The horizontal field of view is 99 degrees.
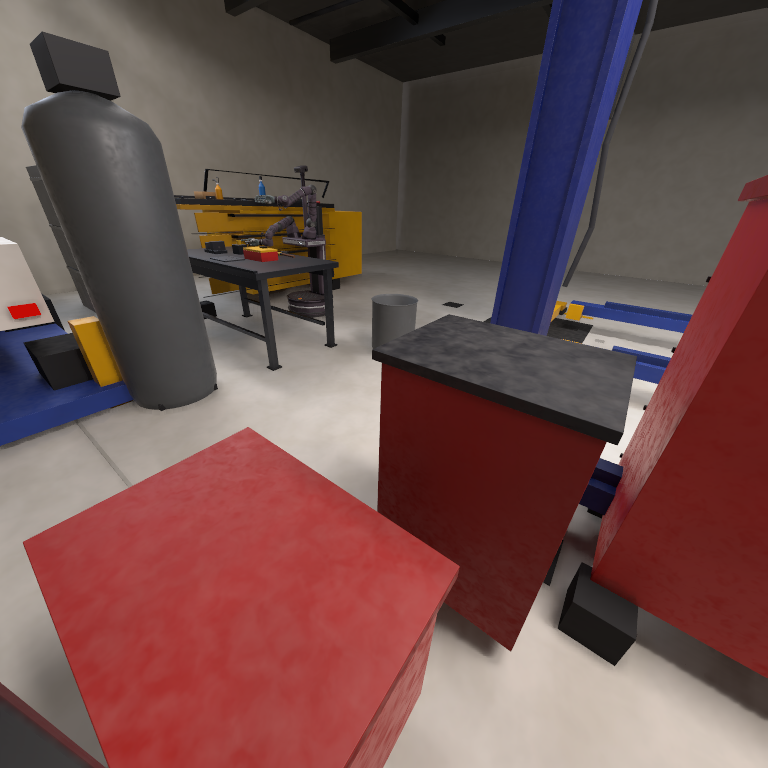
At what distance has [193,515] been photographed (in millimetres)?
740

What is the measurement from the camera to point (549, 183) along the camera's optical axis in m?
2.715

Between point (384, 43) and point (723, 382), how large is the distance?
8.269 metres

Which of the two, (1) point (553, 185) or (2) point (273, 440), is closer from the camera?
(2) point (273, 440)

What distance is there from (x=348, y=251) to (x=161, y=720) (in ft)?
19.853

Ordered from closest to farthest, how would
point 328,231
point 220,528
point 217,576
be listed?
point 217,576, point 220,528, point 328,231

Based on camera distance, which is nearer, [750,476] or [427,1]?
[750,476]

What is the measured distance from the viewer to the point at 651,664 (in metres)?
1.098

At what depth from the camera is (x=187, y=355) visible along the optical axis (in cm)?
226.1

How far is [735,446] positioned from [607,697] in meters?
0.879

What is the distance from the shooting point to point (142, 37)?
486.0 centimetres

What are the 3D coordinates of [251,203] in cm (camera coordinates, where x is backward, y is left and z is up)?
(-414.8, 169.4, 230.8)

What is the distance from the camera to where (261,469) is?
874 millimetres

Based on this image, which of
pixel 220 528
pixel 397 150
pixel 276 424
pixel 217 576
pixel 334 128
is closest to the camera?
pixel 217 576

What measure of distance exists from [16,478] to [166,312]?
3.831 ft

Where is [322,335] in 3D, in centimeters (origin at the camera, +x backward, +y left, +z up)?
(-374.8, 71.1, 56.0)

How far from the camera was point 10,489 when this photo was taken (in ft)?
5.456

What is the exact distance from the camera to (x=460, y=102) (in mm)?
8706

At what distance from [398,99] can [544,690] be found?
40.270ft

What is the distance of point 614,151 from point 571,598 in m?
9.657

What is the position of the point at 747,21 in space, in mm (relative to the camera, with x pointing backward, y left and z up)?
(-5664, -6345, 6328)

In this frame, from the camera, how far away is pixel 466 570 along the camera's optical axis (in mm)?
1017

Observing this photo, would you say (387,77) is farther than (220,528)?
Yes
